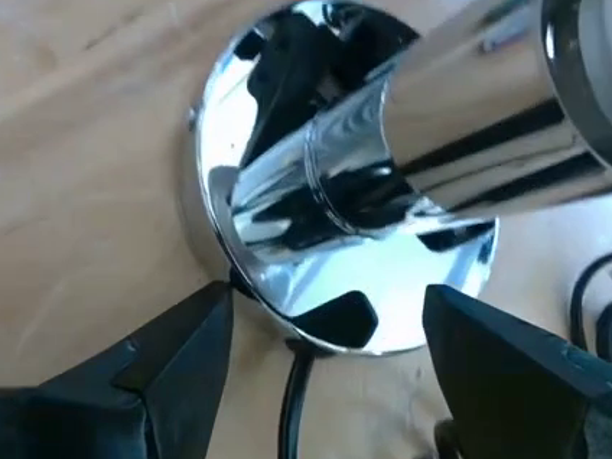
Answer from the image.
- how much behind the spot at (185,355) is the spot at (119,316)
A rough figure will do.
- 34 mm.
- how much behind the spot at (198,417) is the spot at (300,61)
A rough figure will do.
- 54 mm.
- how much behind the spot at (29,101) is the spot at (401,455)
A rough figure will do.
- 33 mm.
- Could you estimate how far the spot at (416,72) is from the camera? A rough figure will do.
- 85 mm.
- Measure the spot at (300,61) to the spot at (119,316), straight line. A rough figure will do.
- 85 mm.
